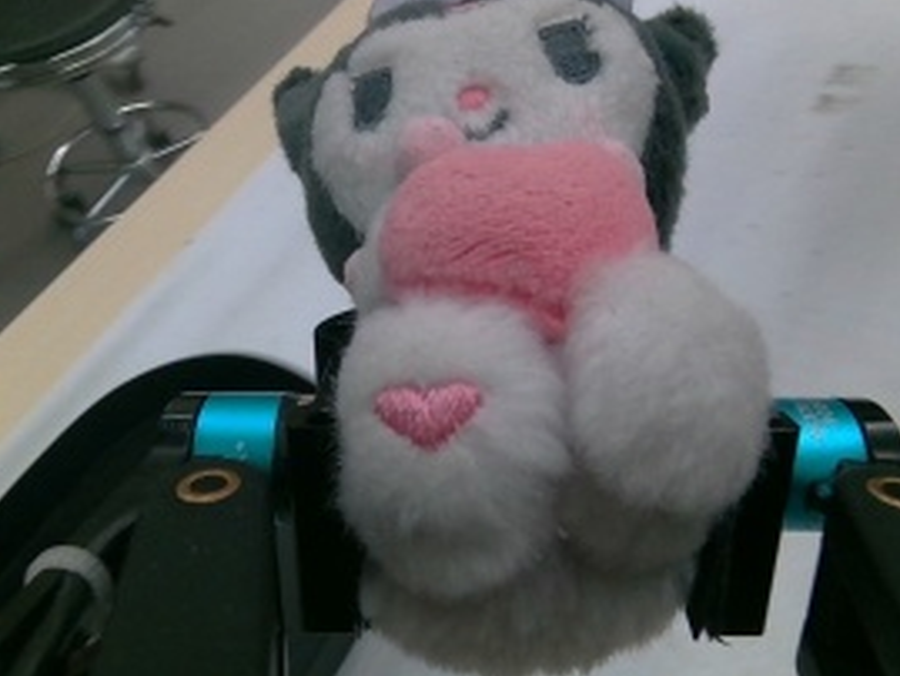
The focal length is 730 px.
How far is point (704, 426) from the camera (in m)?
0.062
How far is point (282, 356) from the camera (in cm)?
36.1
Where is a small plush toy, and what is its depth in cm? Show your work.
Position in the image: (553, 386)
Edges: (353, 341), (707, 284)
Span in the image = √((707 - 353)² + (341 - 284)²) = 359 px
True span ≈ 3.4 cm
Distance = focal length · true span / span in the image = 730 · 3.4 / 359 = 6.9 cm
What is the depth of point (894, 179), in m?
0.374
